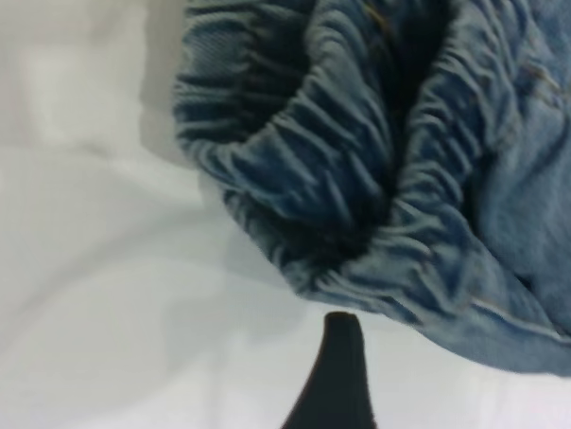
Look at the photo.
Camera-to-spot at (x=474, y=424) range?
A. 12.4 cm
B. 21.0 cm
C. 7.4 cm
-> B
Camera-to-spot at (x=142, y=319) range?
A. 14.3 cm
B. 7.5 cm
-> A
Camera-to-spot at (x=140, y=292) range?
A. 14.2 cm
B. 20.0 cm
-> A
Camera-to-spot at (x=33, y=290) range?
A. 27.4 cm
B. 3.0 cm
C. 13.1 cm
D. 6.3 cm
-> C
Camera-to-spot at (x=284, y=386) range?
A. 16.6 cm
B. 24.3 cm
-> A
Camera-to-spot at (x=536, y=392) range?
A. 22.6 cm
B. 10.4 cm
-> A
